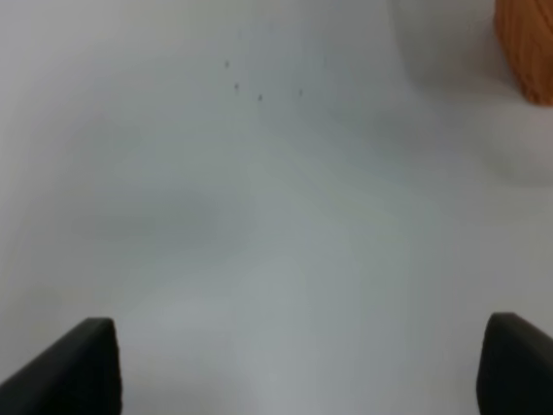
fingertip plane to the basket at pixel (542, 20) ... 0.319 m
EE vertical move in image to aim at the basket at pixel (542, 20) ... up
lateral correction for the basket at pixel (542, 20) ... right
